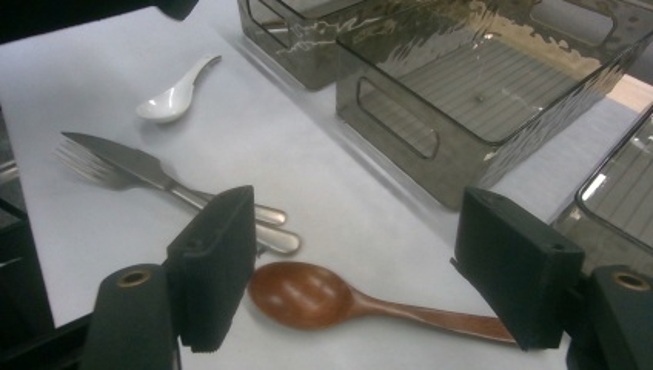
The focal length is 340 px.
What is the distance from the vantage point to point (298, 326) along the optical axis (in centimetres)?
19.6

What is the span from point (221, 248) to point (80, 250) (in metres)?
0.227

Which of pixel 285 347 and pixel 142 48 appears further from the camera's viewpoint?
pixel 142 48

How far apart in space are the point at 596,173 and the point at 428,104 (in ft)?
0.331

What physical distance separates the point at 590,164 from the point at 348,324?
0.827 feet

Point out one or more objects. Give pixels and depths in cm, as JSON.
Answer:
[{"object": "brown wooden spoon", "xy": [308, 296], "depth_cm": 19.9}]

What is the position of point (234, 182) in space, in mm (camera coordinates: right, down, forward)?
(-75, -2, 276)

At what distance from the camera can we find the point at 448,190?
24.5cm

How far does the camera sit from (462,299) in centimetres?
21.7

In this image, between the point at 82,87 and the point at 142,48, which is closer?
the point at 82,87

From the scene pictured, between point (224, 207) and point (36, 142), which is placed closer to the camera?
point (224, 207)

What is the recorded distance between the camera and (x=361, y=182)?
0.276 meters

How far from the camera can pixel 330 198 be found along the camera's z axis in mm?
267

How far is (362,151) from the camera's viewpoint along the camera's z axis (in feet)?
0.972

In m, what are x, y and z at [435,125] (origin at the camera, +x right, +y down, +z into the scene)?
(0.072, -0.039, 0.221)

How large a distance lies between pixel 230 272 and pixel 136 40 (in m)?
0.432

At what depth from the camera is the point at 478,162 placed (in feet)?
0.692

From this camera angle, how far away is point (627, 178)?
0.911 ft
